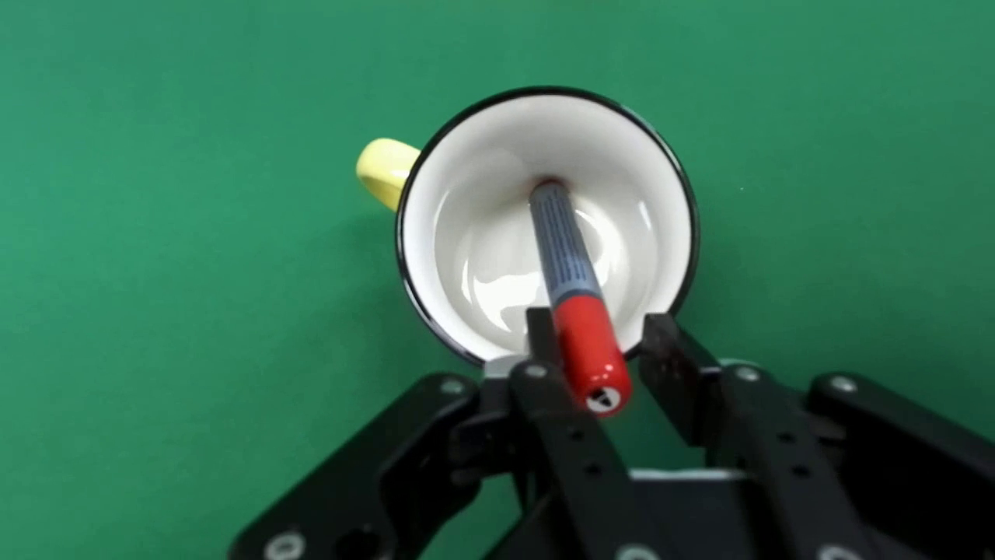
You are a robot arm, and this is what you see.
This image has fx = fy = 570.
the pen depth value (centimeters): 17.1
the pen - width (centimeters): 1.6
